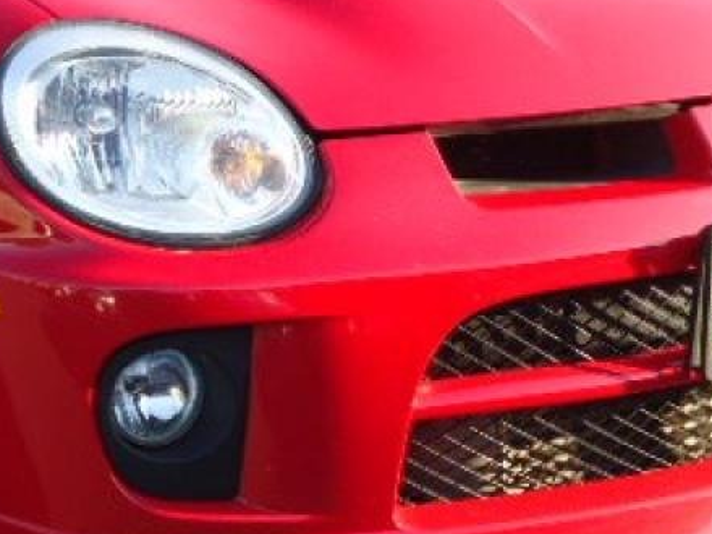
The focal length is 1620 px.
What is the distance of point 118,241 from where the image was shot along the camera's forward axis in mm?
1719

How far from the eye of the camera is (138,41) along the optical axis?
1840 millimetres

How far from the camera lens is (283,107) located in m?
1.80

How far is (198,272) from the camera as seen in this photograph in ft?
5.58

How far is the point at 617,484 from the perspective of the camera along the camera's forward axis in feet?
6.31

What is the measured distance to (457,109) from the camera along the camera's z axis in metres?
1.83

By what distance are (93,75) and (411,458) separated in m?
0.56

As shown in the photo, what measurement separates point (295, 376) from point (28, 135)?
1.31 feet

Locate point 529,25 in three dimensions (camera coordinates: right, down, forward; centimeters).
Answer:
(21, -29, 195)

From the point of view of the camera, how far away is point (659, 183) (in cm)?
188

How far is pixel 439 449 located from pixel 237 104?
1.47 feet

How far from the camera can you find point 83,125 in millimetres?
1790

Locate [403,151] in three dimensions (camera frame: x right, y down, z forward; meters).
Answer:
(0.05, -0.13, 1.80)

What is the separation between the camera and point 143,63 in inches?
71.9

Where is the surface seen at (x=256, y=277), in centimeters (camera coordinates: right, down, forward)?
(-10, 1, 170)

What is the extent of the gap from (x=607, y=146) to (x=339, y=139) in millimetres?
343

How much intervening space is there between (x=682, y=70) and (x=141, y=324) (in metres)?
0.73

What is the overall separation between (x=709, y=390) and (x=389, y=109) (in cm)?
52
